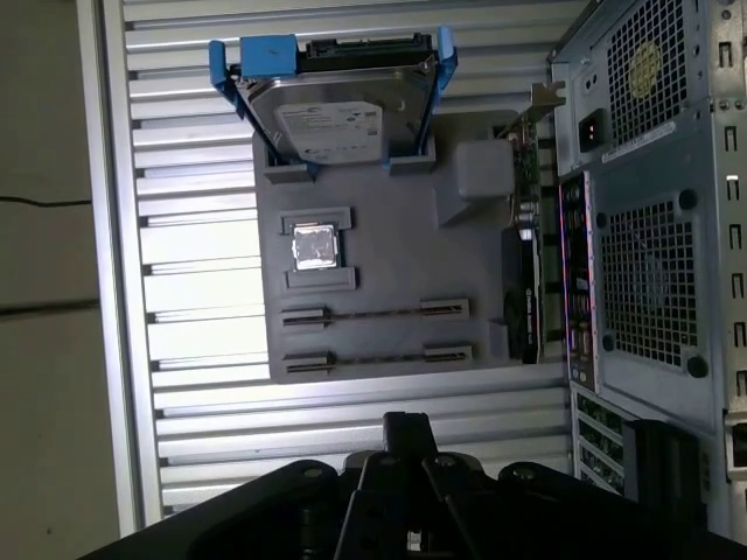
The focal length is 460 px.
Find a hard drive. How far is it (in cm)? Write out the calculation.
Position in the image: (333, 117)
Endpoints: (233, 103), (439, 94)
Size in the image = √((439 − 233)² + (103 − 94)²) = 206 px
Real size ≈ 11.0 cm
Depth = focal length × real size ÷ size in the image = 460 × 11.0 ÷ 206 = 24.6 cm
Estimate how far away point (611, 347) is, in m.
0.304
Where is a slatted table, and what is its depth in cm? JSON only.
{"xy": [188, 386], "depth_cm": 37.6}
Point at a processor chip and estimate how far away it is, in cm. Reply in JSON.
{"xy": [313, 247], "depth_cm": 35.6}
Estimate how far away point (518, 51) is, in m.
0.375
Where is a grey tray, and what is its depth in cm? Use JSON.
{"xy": [385, 233], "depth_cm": 36.8}
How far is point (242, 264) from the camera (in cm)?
37.4
